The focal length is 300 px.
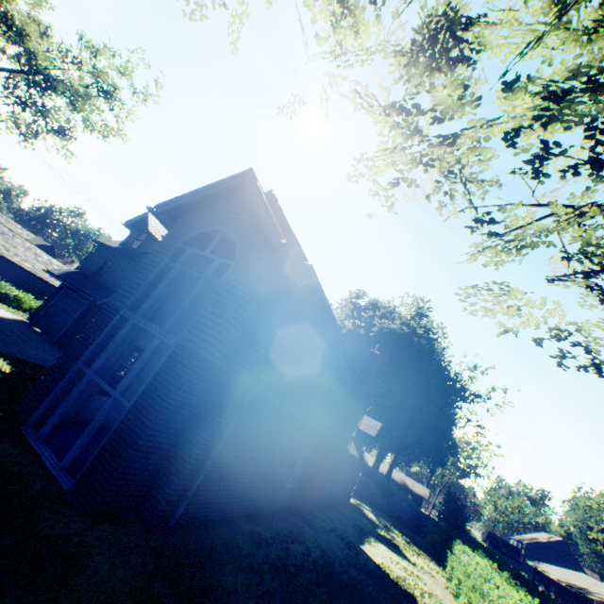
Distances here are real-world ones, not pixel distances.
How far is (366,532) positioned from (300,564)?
13.0 meters

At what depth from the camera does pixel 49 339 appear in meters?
18.5

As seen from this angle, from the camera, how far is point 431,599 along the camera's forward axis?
13367mm

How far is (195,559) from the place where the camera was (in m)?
6.21

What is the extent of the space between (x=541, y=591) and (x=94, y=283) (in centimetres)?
3910

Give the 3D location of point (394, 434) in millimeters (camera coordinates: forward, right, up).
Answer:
(64500, 19652, -28320)

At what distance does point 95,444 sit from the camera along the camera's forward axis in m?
8.73

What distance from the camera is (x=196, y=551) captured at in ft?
21.2

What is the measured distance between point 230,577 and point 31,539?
3.86 m

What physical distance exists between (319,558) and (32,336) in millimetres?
18073

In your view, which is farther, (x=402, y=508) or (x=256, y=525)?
(x=402, y=508)

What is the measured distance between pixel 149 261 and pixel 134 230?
52.1ft

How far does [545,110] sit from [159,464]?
838 cm

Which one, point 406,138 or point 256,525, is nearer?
point 406,138

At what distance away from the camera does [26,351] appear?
13.4 m

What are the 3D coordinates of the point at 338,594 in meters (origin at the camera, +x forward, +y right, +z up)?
(8.91, 1.07, -8.61)

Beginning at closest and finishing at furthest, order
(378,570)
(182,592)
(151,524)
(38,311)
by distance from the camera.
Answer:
(182,592)
(151,524)
(378,570)
(38,311)

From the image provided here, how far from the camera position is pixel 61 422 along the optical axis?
8.62 meters

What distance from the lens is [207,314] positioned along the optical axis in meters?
7.45

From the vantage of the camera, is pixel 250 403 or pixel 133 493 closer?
pixel 133 493

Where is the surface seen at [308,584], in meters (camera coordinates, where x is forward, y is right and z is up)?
(8.30, 0.17, -7.77)

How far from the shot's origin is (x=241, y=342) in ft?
26.1

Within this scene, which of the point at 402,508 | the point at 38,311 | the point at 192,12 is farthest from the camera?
the point at 402,508
